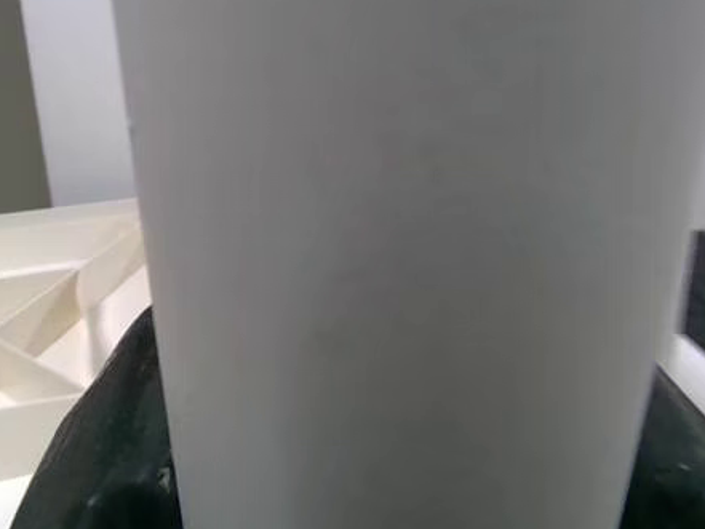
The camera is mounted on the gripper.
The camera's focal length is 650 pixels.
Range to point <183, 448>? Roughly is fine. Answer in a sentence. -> It's 59 mm away.
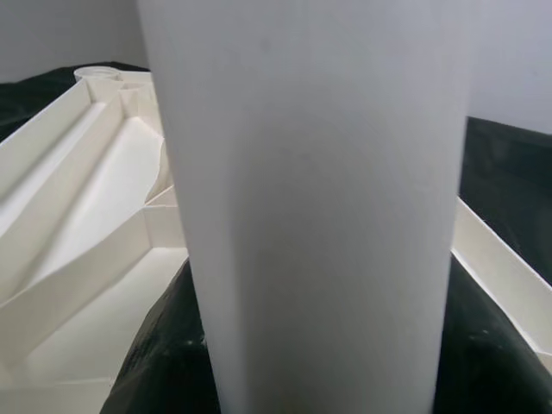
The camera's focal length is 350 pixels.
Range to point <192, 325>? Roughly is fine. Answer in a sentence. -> It's 61 mm away.
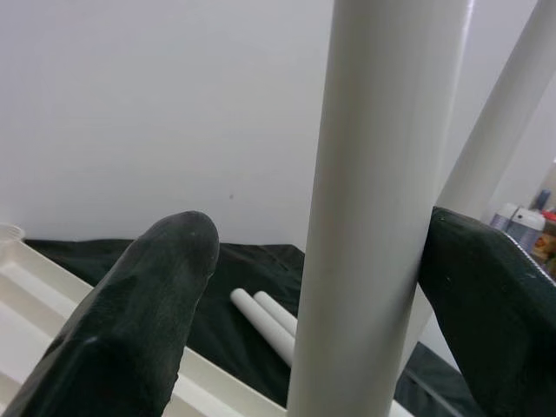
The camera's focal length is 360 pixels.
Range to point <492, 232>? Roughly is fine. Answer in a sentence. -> It's 76 mm away.
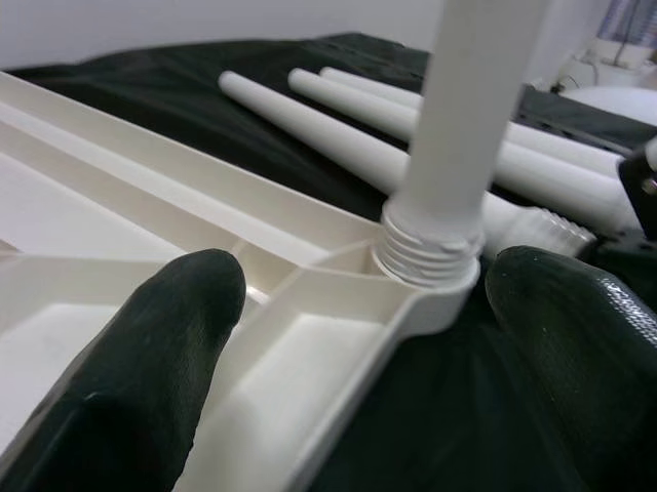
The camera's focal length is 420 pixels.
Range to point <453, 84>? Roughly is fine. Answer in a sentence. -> It's 148 mm away.
